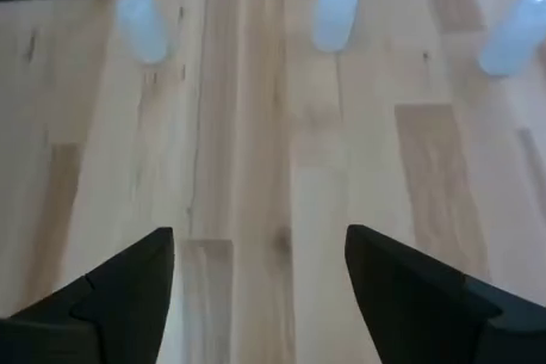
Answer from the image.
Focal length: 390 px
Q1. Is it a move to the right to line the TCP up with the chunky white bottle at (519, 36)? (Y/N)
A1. Y

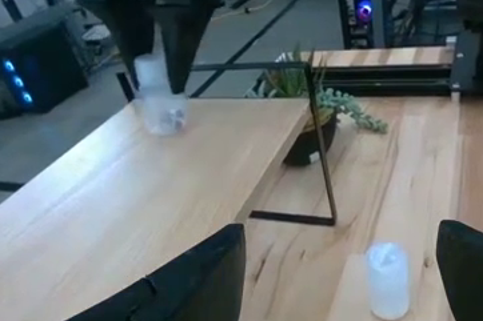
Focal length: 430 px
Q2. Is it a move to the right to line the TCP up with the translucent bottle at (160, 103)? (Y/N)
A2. N

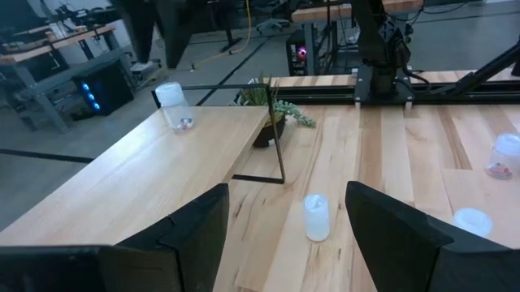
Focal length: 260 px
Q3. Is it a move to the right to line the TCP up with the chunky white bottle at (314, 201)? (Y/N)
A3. Y

